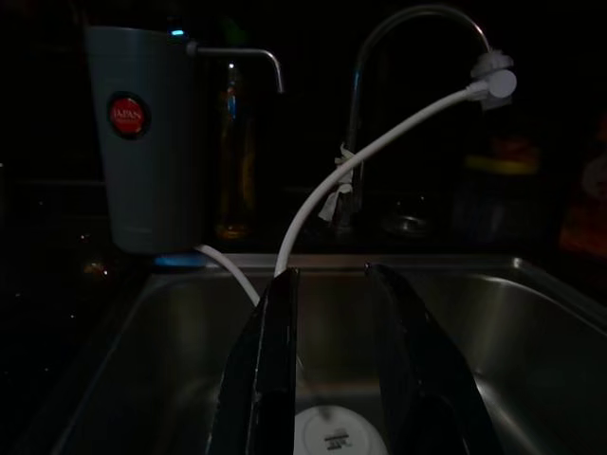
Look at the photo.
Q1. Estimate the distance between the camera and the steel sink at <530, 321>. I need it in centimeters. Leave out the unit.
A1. 49.5

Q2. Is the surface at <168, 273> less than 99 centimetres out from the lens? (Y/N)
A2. Y.

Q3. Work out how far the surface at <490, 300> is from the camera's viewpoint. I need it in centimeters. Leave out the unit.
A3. 52.4

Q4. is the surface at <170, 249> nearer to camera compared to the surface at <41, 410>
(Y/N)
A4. N.

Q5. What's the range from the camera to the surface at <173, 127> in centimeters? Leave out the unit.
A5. 41.5

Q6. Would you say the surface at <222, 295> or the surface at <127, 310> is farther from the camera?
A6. surface at <222, 295>

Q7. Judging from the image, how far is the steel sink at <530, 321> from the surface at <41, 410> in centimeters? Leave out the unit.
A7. 52.6

